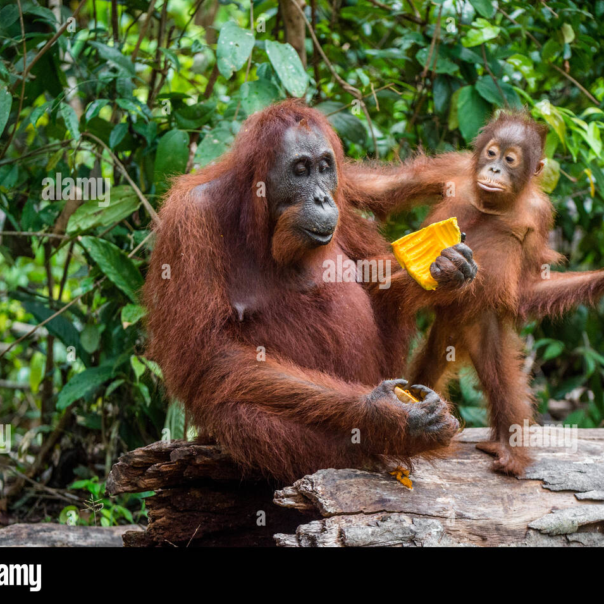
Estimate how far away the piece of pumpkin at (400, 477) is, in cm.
352.7
